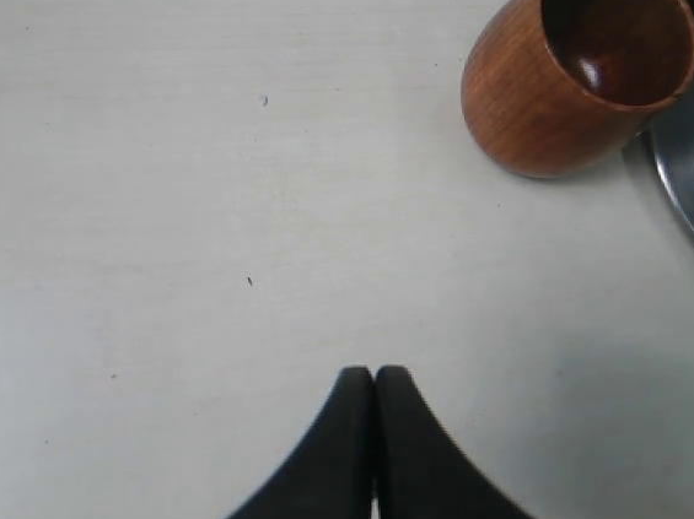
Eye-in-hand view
Left of the end effector or right of it, where's the cup at (538, 71)?
(A) right (B) left
(A)

quick one: wrist camera frame, up or down for the fingers to point at the cup at (538, 71)
(A) down (B) up
(B)

Robot self-check: advance 18 cm in gripper direction; still short of the cup at (538, 71)?
(A) No (B) Yes
(A)

